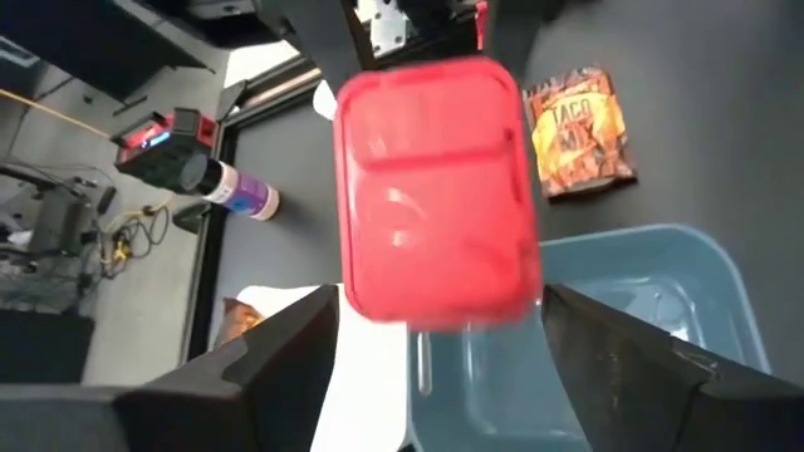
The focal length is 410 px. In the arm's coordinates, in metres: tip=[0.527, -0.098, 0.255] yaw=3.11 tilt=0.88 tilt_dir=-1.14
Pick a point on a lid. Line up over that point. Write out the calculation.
Lid: at (437, 188)
Where the gripper would land: (443, 300)
Error right in the image: about 0.008 m
Error up in the image: about 0.022 m
Image right, in the arm's axes = (cos(yaw), sin(yaw)) = (cos(3.11), sin(3.11)) = (-1.000, 0.032)
Image up, in the arm's axes = (-sin(yaw), cos(yaw)) = (-0.032, -1.000)
Move = error right * image right + error up * image up = 0.008 * (-1.000, 0.032) + 0.022 * (-0.032, -1.000) = (-0.009, -0.022) m
Target = tip + move = (0.527, -0.098) + (-0.009, -0.022) = (0.518, -0.120) m
Distance to move = sqrt((-0.009)^2 + (-0.022)^2) = 0.024 m
Lined up already (within 0.02 m)? 0.024 >= 0.02, so no
